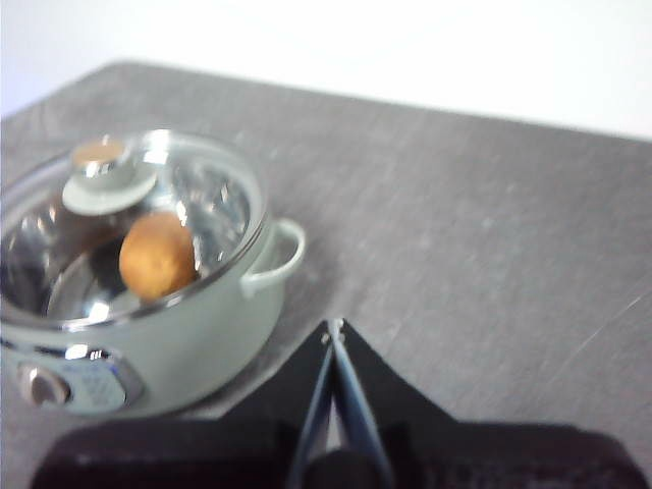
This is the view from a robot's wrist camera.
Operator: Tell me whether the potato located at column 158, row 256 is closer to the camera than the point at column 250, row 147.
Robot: yes
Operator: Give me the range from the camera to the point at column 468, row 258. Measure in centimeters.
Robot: 52.2 centimeters
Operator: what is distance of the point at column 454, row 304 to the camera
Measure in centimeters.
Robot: 47.3 centimeters
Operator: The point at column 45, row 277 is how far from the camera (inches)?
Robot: 16.7 inches
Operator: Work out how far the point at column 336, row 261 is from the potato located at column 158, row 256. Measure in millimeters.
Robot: 203 millimeters
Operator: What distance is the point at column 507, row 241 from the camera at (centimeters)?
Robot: 53.8 centimeters
